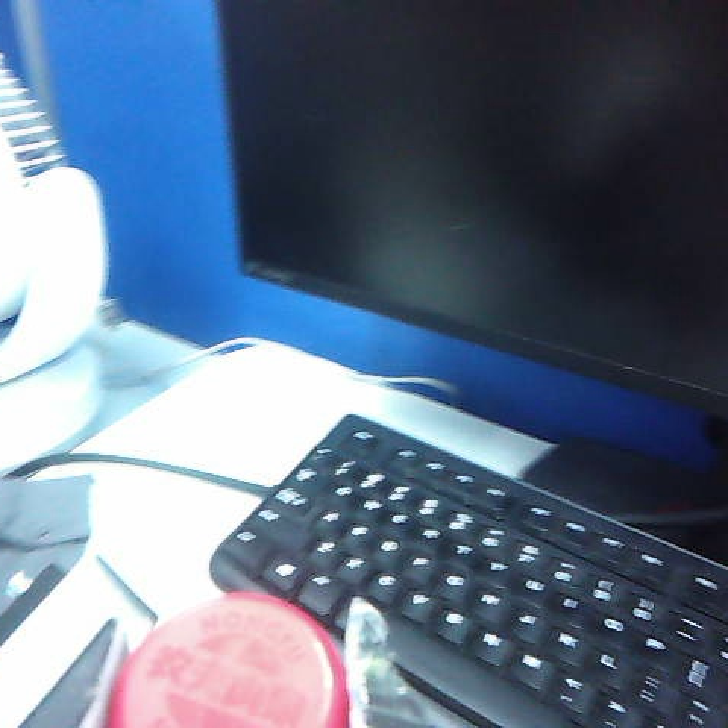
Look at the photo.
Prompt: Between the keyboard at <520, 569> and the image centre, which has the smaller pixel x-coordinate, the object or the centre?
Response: the centre

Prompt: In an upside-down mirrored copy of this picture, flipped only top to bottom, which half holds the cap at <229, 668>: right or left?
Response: left

